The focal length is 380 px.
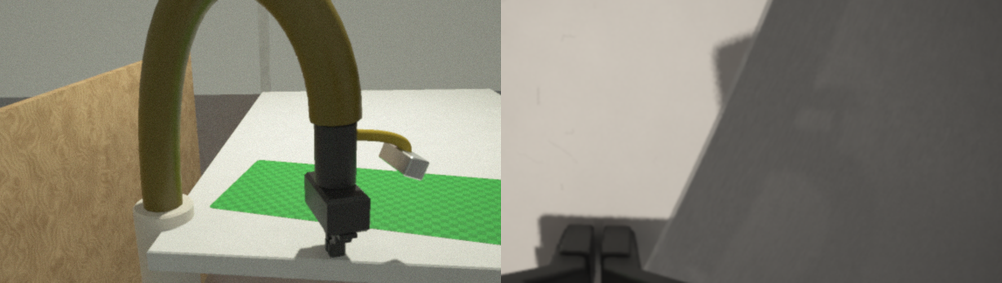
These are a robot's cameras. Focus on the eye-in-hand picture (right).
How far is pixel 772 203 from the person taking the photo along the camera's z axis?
99.0 cm

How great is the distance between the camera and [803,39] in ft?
2.879

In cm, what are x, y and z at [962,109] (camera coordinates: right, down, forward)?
(65.7, -10.3, 107.1)

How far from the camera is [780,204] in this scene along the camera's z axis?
99.7 cm

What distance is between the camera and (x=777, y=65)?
88.0 cm

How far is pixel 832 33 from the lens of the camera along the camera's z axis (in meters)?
0.893

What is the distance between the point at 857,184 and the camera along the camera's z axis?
1042 millimetres

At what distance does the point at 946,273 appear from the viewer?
1296 millimetres

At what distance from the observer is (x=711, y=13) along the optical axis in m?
0.101

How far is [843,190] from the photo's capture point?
1036mm

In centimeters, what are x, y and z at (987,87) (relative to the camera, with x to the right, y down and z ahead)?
(76.5, -17.4, 107.7)

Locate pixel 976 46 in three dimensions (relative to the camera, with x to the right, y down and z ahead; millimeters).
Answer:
(701, -280, 1023)
